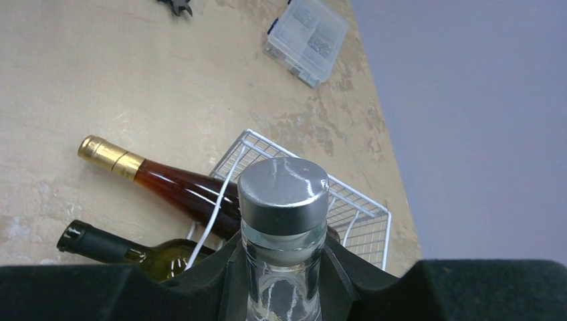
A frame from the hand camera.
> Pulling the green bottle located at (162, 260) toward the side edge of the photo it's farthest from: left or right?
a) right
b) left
a) right
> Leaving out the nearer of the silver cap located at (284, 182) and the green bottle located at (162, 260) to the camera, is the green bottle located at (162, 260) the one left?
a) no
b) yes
b) yes
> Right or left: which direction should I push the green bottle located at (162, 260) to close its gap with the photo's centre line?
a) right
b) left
a) right
